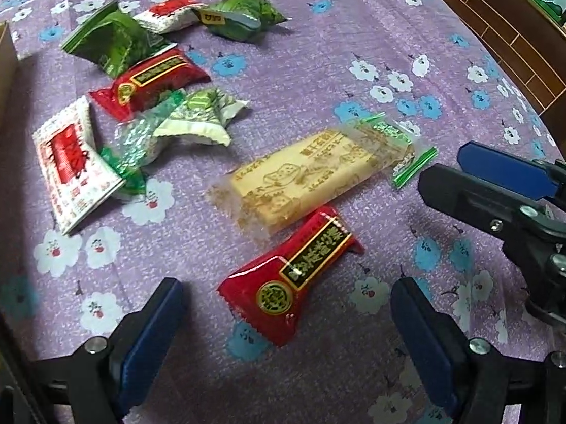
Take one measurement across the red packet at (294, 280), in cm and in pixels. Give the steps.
Physical size ~ 5.5 cm
Edges: (244, 319), (353, 236)
Apparent size = sqrt((353 - 244)**2 + (319 - 236)**2) = 137 px
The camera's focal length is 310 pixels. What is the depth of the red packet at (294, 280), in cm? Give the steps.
Depth = focal length * physical size / apparent size = 310 * 5.5 / 137 = 12.4 cm
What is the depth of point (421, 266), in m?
0.149
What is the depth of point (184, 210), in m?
0.134
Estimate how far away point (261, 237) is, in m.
0.137
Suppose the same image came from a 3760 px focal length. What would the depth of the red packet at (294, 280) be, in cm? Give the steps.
Depth = focal length * physical size / apparent size = 3760 * 5.5 / 137 = 150.9 cm
